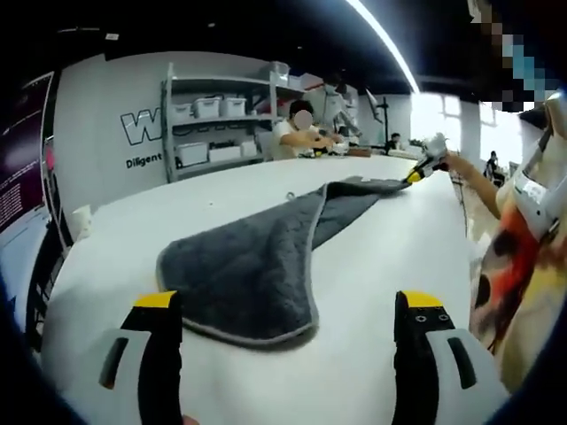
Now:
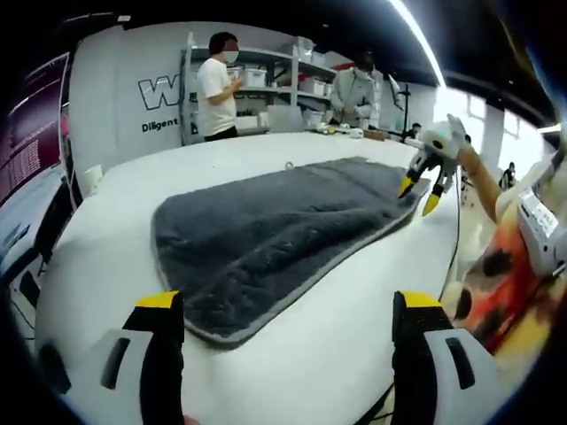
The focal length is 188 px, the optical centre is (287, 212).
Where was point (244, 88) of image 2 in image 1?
[225, 118]
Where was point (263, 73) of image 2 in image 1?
[243, 101]
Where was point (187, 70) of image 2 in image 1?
[168, 102]
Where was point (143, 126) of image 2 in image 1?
[128, 162]
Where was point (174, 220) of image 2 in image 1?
[186, 269]
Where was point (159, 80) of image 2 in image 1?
[140, 113]
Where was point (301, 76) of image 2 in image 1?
[279, 101]
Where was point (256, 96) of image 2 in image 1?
[237, 125]
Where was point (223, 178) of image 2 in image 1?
[226, 215]
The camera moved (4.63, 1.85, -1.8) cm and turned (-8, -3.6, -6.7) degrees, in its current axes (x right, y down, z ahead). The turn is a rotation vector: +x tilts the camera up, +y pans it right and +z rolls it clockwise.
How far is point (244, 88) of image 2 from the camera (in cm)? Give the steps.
Match in image 1: (225, 118)
Lens distortion: too large to triangulate
Depth ≈ 186.7 cm
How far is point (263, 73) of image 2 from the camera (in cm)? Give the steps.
Match in image 1: (243, 101)
Lens distortion: too large to triangulate
Depth ≈ 191.9 cm
